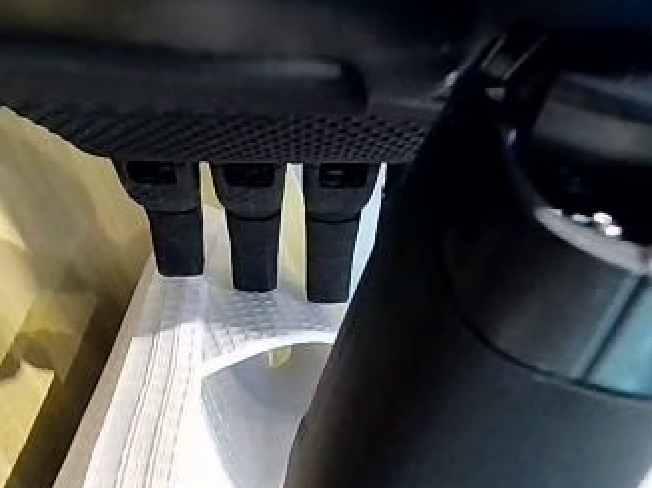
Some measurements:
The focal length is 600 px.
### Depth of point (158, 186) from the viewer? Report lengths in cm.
12.7 centimetres.

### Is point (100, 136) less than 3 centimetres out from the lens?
Nope.

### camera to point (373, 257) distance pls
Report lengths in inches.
2.8 inches.

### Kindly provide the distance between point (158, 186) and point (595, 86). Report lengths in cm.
9.4 centimetres.

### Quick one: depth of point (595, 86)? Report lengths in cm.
5.3 centimetres.

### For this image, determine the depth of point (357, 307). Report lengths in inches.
2.8 inches.

